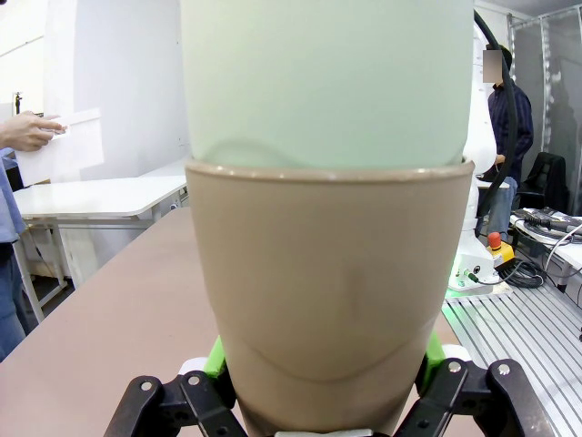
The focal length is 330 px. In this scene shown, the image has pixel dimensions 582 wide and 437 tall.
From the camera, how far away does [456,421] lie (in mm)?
252

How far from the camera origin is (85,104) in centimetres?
160.9

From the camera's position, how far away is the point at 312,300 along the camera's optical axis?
69 mm

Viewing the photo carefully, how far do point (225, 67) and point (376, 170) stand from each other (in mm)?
36

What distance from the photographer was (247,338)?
0.08 metres

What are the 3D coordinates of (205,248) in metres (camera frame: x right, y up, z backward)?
(-0.021, -0.006, -0.078)

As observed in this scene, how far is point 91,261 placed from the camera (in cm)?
180.8

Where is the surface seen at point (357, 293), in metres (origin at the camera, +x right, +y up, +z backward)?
(0.014, -0.015, -0.069)

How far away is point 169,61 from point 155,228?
2.61 m

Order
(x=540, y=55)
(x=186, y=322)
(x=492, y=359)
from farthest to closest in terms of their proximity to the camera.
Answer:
(x=540, y=55) → (x=492, y=359) → (x=186, y=322)

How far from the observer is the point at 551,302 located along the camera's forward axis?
0.65m

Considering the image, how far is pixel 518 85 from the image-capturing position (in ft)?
9.55

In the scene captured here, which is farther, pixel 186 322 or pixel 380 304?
pixel 186 322

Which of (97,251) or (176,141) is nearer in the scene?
(97,251)

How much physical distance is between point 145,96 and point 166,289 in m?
2.36

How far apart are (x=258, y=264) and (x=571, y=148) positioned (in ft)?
11.45

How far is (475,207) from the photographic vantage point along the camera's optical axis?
0.72 m

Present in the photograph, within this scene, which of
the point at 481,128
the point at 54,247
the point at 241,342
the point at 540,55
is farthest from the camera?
the point at 540,55

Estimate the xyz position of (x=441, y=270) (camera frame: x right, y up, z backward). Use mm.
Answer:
(37, -12, -76)

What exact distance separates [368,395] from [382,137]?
0.07 m

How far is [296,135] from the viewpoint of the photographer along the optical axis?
0.06 meters

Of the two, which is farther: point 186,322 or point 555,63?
point 555,63

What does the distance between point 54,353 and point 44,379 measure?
2.03 inches
